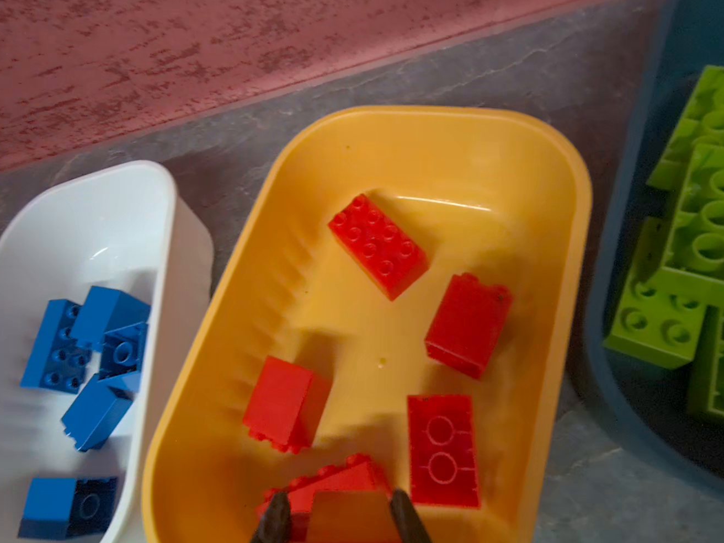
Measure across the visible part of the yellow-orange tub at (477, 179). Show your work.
True size ≈ 16.4 cm
Edge pixels: (198, 335), (557, 400)
Apparent size = sqrt((557 - 198)^2 + (400 - 335)^2) = 365 px
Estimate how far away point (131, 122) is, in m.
0.407
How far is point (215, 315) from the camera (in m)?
0.197
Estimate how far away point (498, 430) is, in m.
0.188
